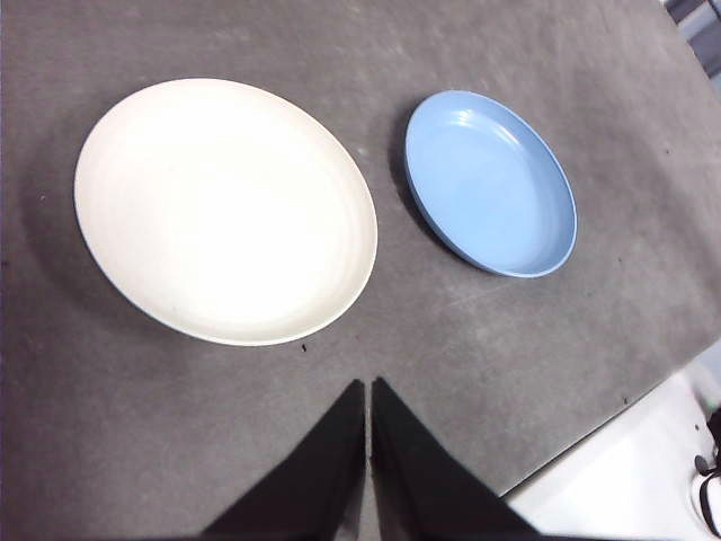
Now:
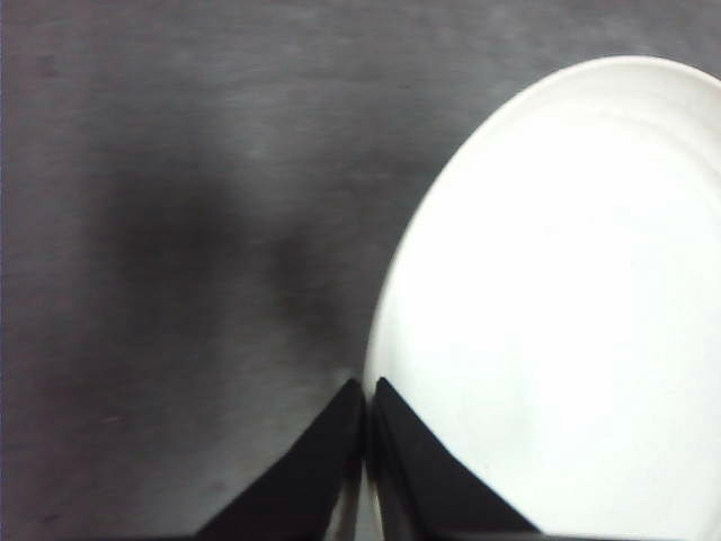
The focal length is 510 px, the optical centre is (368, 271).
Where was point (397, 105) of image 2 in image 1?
out of view
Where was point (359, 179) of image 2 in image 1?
[222, 40]
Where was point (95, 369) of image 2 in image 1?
[17, 166]
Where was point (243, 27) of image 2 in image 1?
out of view
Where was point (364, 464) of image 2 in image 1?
on the gripper
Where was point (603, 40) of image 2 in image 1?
out of view
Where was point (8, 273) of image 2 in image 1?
out of view
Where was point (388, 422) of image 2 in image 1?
on the gripper
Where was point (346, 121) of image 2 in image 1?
out of view
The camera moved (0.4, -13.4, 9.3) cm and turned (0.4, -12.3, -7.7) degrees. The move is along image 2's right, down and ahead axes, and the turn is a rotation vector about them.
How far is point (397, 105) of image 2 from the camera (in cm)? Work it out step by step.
In image 1: out of view, so can't triangulate
Depth: about 37.9 cm
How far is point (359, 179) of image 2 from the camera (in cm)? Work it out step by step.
In image 1: (222, 40)
Lens distortion: small
Corrected for the turn = (222, 40) rotated by (-0.4, 12.3, 7.7) degrees = (366, 42)
Shift in y = 42 - 179 = -137 px
Pixels from centre = 42 - 271 = -229 px
Depth = (focal length * move down - pixels from centre * move ahead) / shift = (510 * (-13.4) - (-229) * 9.3) / (-137) = (-6834 - (-2129.7)) / (-137) = -4704.3 / (-137) = 34.3 cm
